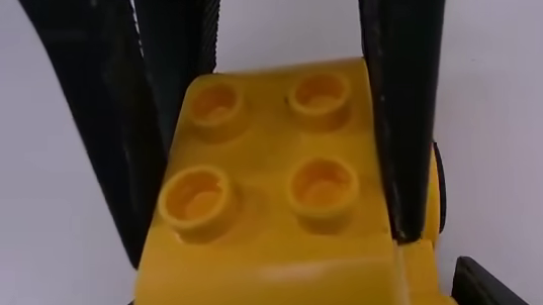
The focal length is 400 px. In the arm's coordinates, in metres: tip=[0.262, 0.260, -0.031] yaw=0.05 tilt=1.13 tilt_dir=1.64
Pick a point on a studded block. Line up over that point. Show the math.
Studded block: at (268, 155)
Where the gripper would land: (327, 284)
Gap right in the image: about -0.007 m
Gap up in the image: about 0.004 m
Image right, in the arm's axes = (cos(yaw), sin(yaw)) = (cos(0.05), sin(0.05)) = (0.999, 0.050)
Image up, in the arm's axes = (-sin(yaw), cos(yaw)) = (-0.050, 0.999)
Move = gap right * image right + gap up * image up = -0.007 * (0.999, 0.050) + 0.004 * (-0.050, 0.999) = (-0.007, 0.004) m
New position = tip + move = (0.262, 0.260) + (-0.007, 0.004) = (0.255, 0.264) m
Distance to move = sqrt((-0.007)^2 + 0.004^2) = 0.008 m
Lined up to begin with (within 0.02 m)? 0.008 < 0.02, so yes
